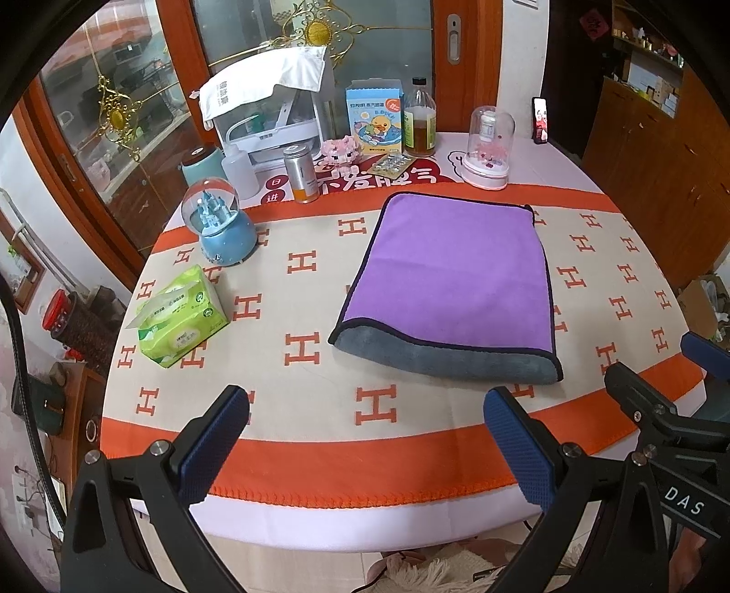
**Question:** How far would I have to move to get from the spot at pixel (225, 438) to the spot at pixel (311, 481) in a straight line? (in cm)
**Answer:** roughly 22 cm

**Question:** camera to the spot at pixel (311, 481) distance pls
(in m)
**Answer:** roughly 0.26 m

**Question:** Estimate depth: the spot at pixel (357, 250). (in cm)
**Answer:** roughly 43 cm

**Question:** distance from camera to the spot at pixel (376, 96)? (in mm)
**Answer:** roughly 484 mm

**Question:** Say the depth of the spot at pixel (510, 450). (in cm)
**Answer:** roughly 8 cm

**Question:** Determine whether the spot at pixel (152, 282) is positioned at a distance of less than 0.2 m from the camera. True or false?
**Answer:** false

